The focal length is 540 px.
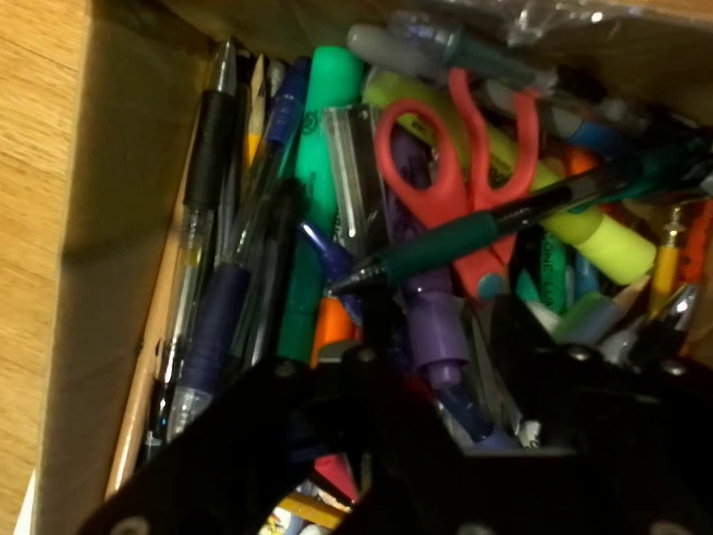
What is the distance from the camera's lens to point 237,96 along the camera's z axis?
18.8 centimetres

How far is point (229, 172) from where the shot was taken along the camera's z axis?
18.6 cm

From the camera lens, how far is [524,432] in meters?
0.182

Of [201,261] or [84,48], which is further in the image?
[201,261]

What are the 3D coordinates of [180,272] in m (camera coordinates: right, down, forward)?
(-0.058, 0.002, 0.178)

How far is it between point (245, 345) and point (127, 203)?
5.5 cm

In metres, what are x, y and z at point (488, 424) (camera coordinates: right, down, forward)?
(0.043, 0.051, 0.179)

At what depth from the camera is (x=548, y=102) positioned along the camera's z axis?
0.552 feet

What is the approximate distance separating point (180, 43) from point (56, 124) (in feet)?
2.126

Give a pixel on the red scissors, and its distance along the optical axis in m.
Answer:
[472, 186], 0.174 m

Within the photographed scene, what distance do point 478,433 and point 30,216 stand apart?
0.745m

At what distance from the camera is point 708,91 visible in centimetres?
16.0

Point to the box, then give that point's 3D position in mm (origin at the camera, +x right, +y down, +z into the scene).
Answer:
(101, 171), at (-70, -26, 148)

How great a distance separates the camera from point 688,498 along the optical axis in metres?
0.075

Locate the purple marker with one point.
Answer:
(439, 335)

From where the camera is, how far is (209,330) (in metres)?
0.158

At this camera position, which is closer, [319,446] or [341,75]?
[319,446]

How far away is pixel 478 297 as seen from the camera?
0.603 ft

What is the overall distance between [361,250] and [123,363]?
0.285 feet
